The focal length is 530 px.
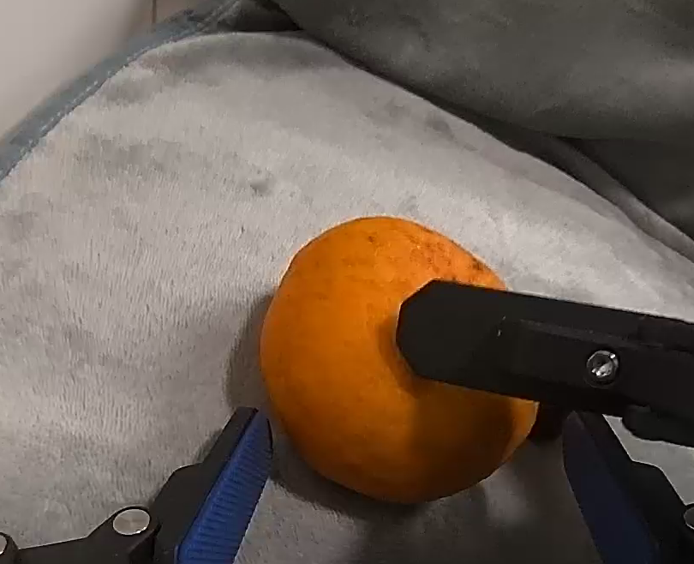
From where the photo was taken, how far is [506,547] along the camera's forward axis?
0.13 m

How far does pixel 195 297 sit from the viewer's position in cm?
14.8

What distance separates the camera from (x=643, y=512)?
0.233 feet

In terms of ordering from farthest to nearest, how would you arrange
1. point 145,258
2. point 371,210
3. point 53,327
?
point 371,210 → point 145,258 → point 53,327

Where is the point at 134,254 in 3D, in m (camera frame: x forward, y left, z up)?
(0.148, 0.064, 0.008)

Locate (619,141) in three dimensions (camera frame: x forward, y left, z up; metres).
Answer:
(0.275, -0.160, 0.085)

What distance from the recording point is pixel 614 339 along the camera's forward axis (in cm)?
7.3

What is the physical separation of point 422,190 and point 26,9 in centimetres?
17.2

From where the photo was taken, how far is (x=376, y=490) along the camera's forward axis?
0.11 m

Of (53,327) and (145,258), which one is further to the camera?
(145,258)

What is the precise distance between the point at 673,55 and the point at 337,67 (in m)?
0.18

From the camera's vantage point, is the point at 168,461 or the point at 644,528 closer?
the point at 644,528

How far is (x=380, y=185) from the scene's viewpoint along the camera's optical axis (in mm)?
210

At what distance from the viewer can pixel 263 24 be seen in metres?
0.24

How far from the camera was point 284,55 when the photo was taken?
0.24 m

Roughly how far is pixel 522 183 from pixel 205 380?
0.19 meters

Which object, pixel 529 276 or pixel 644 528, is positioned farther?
pixel 529 276

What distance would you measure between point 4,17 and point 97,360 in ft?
0.36

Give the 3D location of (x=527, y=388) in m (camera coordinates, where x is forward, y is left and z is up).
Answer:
(0.083, -0.030, -0.018)

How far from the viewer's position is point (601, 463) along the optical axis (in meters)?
0.09

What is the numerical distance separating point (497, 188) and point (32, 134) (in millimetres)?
204

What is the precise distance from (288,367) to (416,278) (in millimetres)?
34

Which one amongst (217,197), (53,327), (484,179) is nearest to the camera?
(53,327)
